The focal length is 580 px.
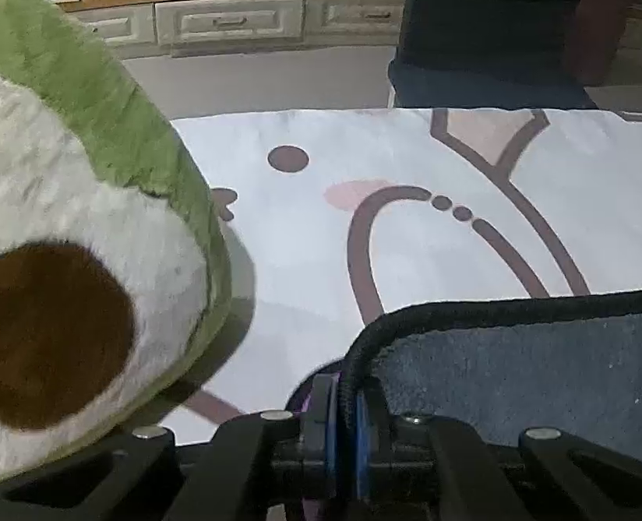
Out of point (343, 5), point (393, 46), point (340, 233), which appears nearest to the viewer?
point (340, 233)

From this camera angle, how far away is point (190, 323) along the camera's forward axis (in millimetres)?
212

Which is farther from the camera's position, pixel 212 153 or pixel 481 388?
pixel 212 153

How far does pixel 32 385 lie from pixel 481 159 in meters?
0.288

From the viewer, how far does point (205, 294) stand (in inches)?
8.51

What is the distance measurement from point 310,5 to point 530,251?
1.657 meters

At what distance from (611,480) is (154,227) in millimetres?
161

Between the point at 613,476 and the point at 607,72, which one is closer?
the point at 613,476

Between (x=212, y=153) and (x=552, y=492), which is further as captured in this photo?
(x=212, y=153)

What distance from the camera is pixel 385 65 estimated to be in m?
1.818

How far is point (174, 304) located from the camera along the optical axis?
0.203 meters

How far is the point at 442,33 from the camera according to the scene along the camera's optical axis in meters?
0.979

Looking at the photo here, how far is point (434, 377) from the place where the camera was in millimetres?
168

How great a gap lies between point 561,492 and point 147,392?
0.565ft

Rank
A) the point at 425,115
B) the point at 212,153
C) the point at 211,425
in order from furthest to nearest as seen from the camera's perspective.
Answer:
1. the point at 425,115
2. the point at 212,153
3. the point at 211,425

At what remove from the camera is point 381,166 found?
343mm

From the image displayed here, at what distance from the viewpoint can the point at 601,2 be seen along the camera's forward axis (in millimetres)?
1596

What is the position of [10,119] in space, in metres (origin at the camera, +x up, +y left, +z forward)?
(0.044, 0.098, 0.161)

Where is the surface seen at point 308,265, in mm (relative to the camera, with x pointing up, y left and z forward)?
(-3, 6, 289)

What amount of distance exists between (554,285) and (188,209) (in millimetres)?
193

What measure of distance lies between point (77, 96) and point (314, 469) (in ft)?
0.478

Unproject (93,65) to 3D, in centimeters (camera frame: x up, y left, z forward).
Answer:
(6.9, 8.2, 18.8)

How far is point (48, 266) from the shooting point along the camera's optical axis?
0.171 meters
